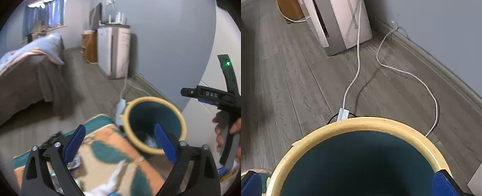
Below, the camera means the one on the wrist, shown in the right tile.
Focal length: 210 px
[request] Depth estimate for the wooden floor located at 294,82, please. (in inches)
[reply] Around 34.8 in
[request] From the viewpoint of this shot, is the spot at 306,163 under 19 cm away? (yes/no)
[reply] No
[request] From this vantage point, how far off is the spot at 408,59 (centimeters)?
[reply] Around 80.8 cm
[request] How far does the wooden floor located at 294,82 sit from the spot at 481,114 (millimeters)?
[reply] Around 728 mm
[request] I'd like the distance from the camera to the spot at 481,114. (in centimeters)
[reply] Around 54.0 cm
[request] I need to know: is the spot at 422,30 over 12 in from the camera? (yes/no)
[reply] Yes
